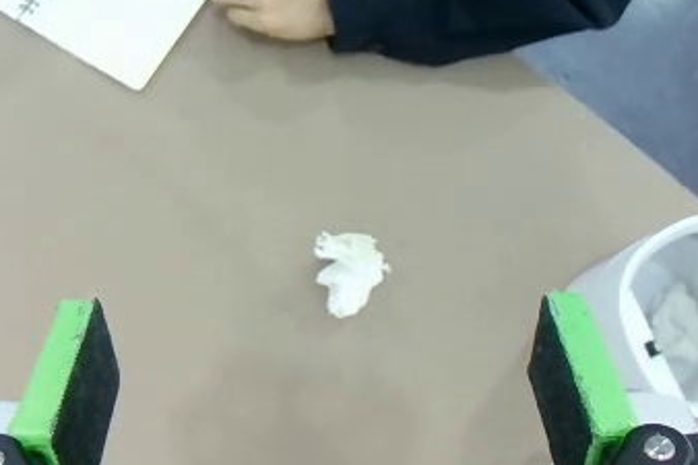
Please check if the paper at (x=358, y=269)'s width goes beyond 4 cm. Write 1 for yes and 0 for no.
1
